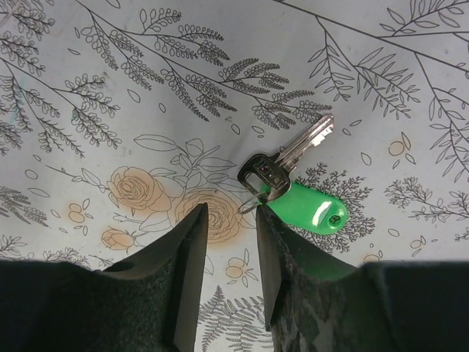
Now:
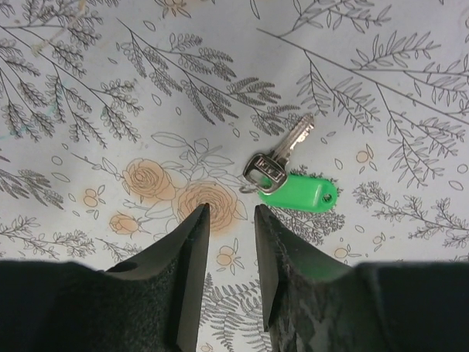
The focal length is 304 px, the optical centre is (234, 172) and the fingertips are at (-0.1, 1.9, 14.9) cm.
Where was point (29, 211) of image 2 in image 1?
[13, 230]
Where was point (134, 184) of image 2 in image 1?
[122, 196]
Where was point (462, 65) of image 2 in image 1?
out of view
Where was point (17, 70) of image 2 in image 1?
out of view
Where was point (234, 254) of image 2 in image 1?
[245, 265]
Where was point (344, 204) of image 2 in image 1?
[374, 206]
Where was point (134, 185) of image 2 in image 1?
[122, 196]
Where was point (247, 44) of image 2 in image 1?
[239, 15]
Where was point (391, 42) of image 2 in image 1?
out of view
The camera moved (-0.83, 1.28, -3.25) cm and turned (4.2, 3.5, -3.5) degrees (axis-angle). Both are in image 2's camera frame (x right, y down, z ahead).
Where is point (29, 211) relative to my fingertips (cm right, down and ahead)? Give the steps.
Same point in image 1: (13, 230)
Lens distortion: small
Without the rotation = (13, 230) rotated by (-4.2, -3.5, 3.5) degrees = (-25, 242)
Disparity in x = -25 − 29 = -54 px
Pixels from centre = -25 − 234 = -259 px
Depth = (focal length × move right − pixels from centre × move ahead) ÷ disparity = (304 × (-0.83) − (-259) × (-3.25)) ÷ (-54) = (-252.32 − 841.75) ÷ (-54) = -1094.07 ÷ (-54) = 20.3 cm
Right of the camera ≈ -13.9 cm
Down from the camera ≈ 2.7 cm
From the fingertips = (right, down, depth) − fingertips = (-13.9, 2.7, 20.3) − (-0.1, 1.9, 14.9) = (-13.8, 0.8, 5.4) cm
Is that point where the fingertips would close? no
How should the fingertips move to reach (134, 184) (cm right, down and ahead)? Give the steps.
Same point in image 1: (122, 196)
Lens distortion: small
Without the rotation = (122, 196) rotated by (-4.2, -3.5, 3.5) degrees = (97, 212)
Disparity in x = 97 − 134 = -37 px
Pixels from centre = 97 − 234 = -137 px
Depth = (focal length × move right − pixels from centre × move ahead) ÷ disparity = (304 × (-0.83) − (-137) × (-3.25)) ÷ (-37) = (-252.32 − 445.25) ÷ (-37) = -697.57 ÷ (-37) = 18.9 cm
Right of the camera = (x − centre x) × depth ÷ focal length = (134 − 234) × 18.9 ÷ 304 = -6.2 cm
Down from the camera = (y − centre y) × depth ÷ focal length = (184 − 172) × 18.9 ÷ 304 = 0.7 cm
From the fingertips = (right, down, depth) − fingertips = (-6.2, 0.7, 18.9) − (-0.1, 1.9, 14.9) = (-6.1, -1.2, 4.0) cm
Is that point where the fingertips would close? no
